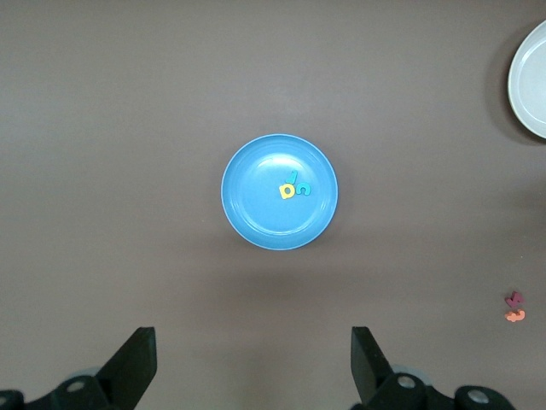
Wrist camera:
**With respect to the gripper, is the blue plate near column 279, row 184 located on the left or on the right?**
Right.

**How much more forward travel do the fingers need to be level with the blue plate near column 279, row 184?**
Approx. 417 mm.

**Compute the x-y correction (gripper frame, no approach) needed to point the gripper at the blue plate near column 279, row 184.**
16 mm right / 69 mm up.

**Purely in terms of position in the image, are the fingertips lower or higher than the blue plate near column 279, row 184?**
Lower.

